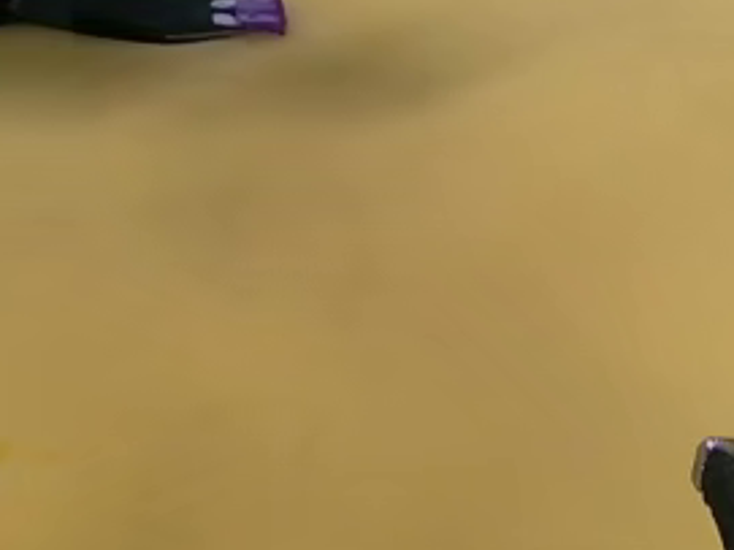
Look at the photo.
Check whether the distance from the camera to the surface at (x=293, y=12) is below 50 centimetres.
yes

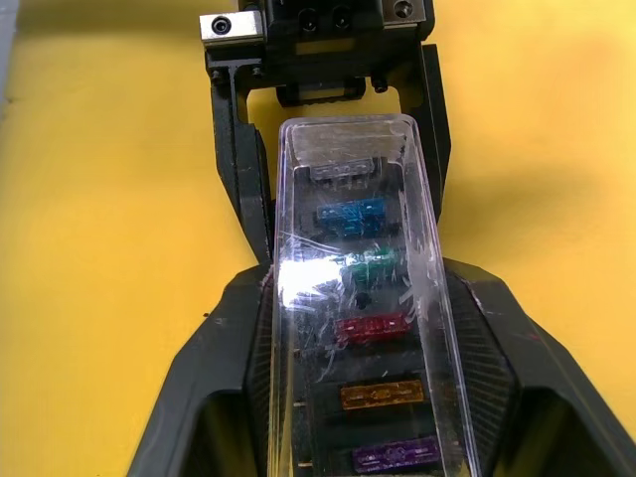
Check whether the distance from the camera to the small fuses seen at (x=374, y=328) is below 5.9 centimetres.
no

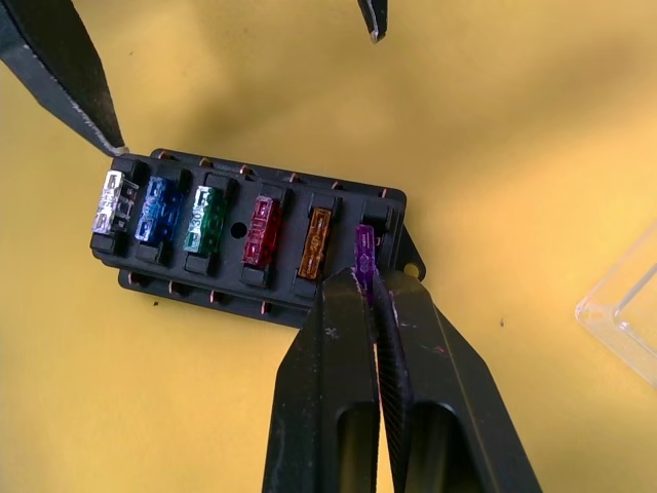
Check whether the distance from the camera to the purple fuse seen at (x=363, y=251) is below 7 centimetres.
no

